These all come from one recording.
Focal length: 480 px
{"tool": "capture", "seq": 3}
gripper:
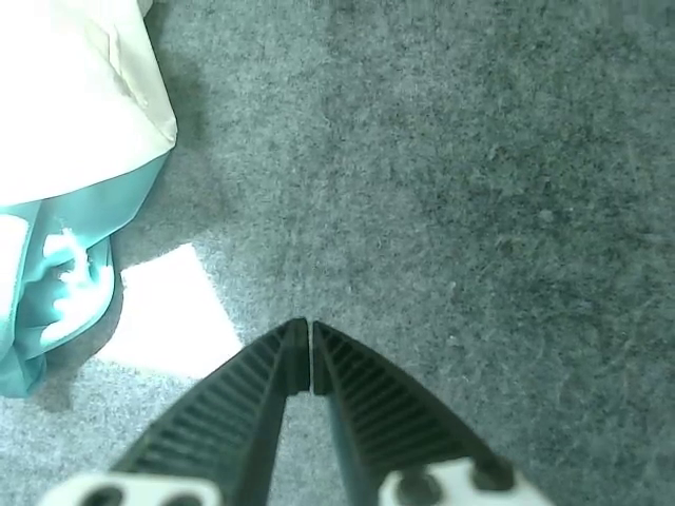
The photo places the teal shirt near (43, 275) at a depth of 0.24 m.
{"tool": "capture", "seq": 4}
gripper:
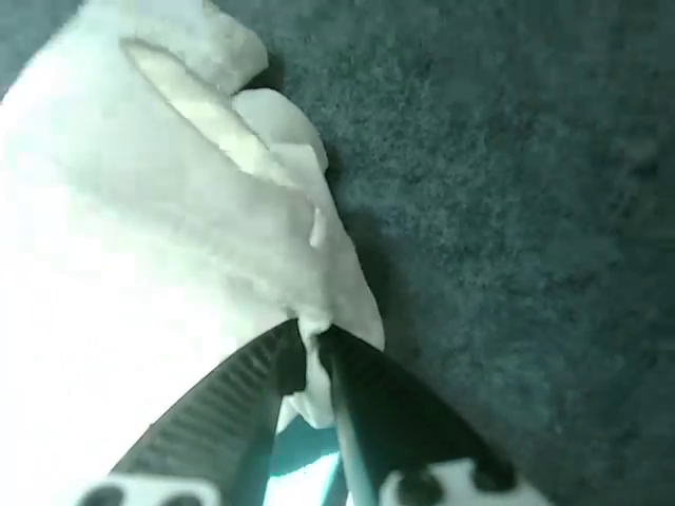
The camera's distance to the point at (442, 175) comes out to 0.17 m.
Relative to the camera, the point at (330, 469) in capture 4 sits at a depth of 0.18 m.
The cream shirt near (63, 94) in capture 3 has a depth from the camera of 0.18 m.
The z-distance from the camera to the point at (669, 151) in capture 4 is 0.15 m.
